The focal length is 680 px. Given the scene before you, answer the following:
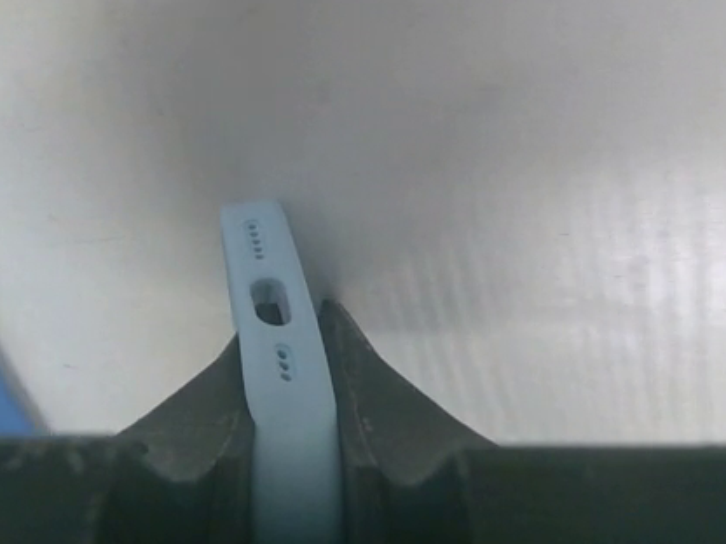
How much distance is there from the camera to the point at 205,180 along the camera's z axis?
0.134 meters

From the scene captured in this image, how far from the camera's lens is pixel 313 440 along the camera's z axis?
8.5cm

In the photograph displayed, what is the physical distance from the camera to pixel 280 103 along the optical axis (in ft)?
0.393

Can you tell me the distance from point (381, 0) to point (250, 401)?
2.51 inches

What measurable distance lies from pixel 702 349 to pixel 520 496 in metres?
0.111

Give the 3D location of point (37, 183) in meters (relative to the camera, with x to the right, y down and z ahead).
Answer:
(-0.072, -0.020, 0.145)

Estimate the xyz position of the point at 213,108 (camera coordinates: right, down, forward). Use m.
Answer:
(-0.028, -0.030, 0.123)

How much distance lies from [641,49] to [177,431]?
8.4 cm

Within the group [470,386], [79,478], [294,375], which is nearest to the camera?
[79,478]

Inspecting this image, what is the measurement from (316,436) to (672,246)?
0.074 meters

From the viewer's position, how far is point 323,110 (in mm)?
119

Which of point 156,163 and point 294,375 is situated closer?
point 294,375

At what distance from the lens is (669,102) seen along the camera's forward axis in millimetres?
106

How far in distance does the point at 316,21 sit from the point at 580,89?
0.043 metres

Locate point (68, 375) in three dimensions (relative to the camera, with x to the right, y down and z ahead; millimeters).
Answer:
(-84, 30, 190)

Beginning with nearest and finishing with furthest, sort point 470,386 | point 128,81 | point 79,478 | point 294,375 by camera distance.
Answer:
1. point 79,478
2. point 294,375
3. point 128,81
4. point 470,386

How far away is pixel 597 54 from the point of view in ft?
0.339

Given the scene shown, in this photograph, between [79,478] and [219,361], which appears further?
[219,361]

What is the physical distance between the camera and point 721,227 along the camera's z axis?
0.386ft

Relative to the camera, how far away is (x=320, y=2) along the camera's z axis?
10.6 centimetres

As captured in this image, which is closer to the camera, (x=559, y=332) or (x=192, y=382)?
(x=192, y=382)

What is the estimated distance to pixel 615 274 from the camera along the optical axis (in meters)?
0.128
